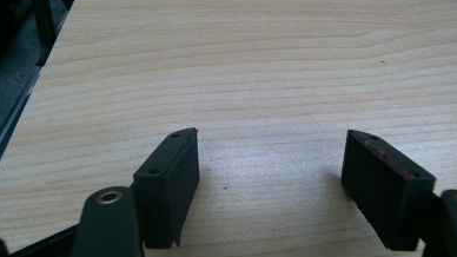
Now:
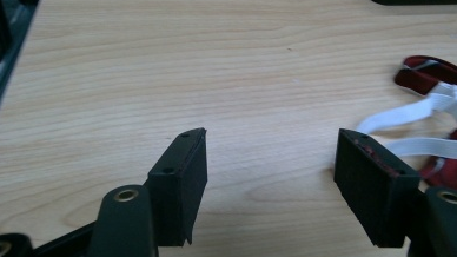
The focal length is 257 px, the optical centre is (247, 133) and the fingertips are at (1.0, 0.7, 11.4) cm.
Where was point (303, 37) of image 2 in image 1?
[399, 45]
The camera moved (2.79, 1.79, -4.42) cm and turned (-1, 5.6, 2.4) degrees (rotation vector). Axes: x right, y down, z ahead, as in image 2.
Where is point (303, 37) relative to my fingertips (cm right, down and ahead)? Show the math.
Same point in image 1: (399, 45)
Lens distortion: small
With the camera's turn undone = (399, 45) rotated by (1, -5.6, -2.4) degrees = (364, 39)
Parallax in x = 364 - 303 = 61 px
Pixels from centre = 364 - 247 = 117 px
Depth = (focal length * move right - pixels from centre * move ahead) / parallax = (257 * 2.79 - 117 * (-4.42)) / 61 = (717.03 - (-517.14)) / 61 = 1234.17 / 61 = 20.2 cm
Right of the camera = (x - centre x) * depth / focal length = (303 - 247) * 20.2 / 257 = 4.4 cm
Down from the camera = (y - centre y) * depth / focal length = (37 - 133) * 20.2 / 257 = -7.5 cm
From the fingertips = (right, down, depth) - fingertips = (4.4, -7.5, 20.2) - (1.0, 0.7, 11.4) = (3.4, -8.2, 8.8) cm
Would the fingertips close on that exact spot? no
